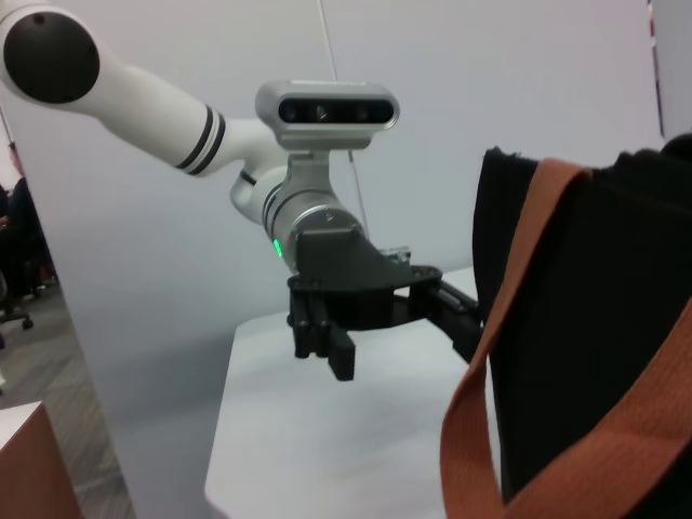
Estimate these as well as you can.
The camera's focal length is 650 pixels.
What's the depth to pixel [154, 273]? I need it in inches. 32.7 inches
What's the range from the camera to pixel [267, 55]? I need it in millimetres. 798 millimetres
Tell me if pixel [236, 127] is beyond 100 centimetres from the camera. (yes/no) No
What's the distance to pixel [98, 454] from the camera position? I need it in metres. 2.231 metres
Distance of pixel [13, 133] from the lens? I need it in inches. 30.5 inches
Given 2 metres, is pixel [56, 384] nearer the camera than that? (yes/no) No
